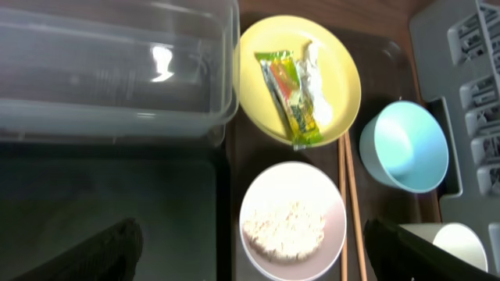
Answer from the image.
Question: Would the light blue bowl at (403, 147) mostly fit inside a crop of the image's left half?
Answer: no

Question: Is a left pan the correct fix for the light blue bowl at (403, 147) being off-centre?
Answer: no

